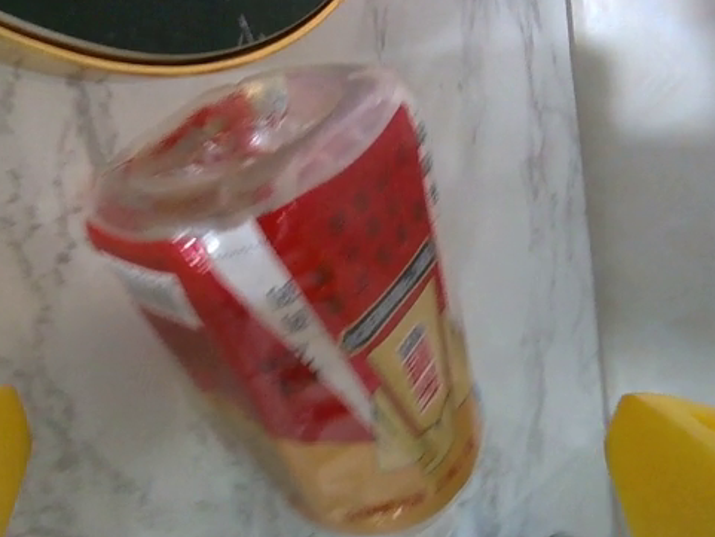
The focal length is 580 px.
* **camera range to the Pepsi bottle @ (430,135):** not in the image
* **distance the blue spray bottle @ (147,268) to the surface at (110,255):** not in view
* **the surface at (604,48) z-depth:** 28 cm
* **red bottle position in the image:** (298,301)
